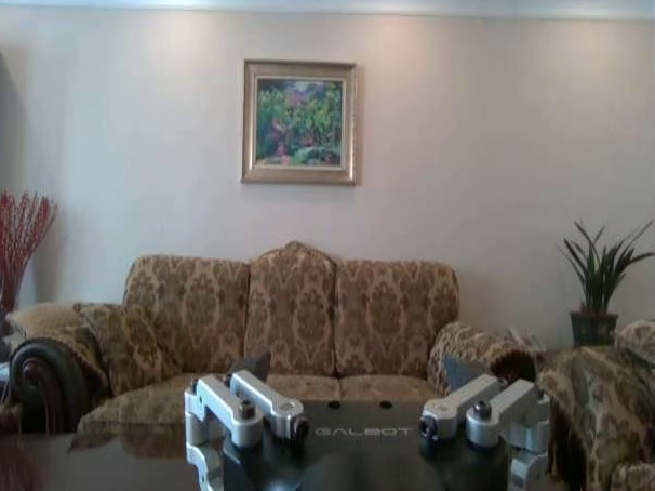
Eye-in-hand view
distance from camera to the spot at column 389, row 121?
A) 247 cm B) 123 cm
Answer: A
Which one's further back, the spot at column 289, row 324 or the spot at column 24, row 29?
A) the spot at column 289, row 324 B) the spot at column 24, row 29
Answer: B
How long would a straight line from the spot at column 422, row 15 to the spot at column 289, row 324 be?
A) 345 cm B) 188 cm
Answer: B
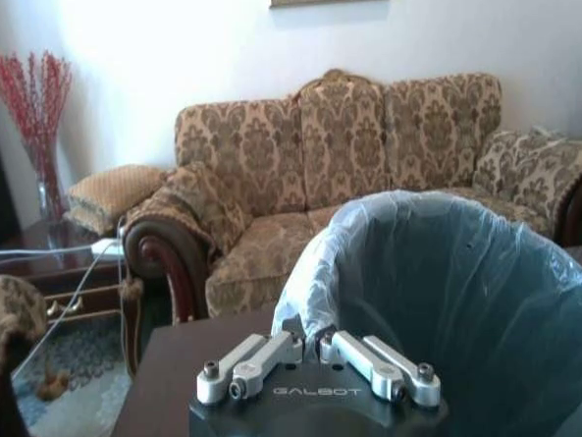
distance from camera to the spot at column 232, row 204?
A) 278 cm B) 163 cm C) 95 cm D) 474 cm
Answer: B
Which one's further back, the spot at column 385, row 155 or the spot at column 229, row 239?
A) the spot at column 385, row 155 B) the spot at column 229, row 239
Answer: A
How long would a straight line from the spot at column 229, row 239 to the spot at column 316, row 311 be?
A) 287 cm B) 131 cm C) 60 cm
Answer: B
